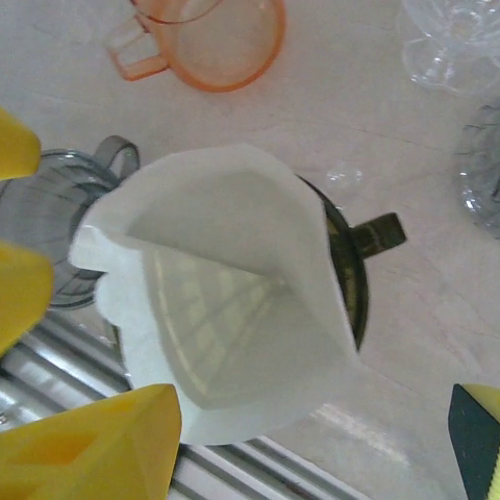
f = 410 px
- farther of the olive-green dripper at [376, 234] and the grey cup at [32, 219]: grey cup
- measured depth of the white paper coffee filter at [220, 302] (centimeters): 19.1
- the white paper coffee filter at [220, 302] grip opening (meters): 0.080
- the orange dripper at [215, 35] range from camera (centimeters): 33.4
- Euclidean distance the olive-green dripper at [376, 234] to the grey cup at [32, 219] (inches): 10.2
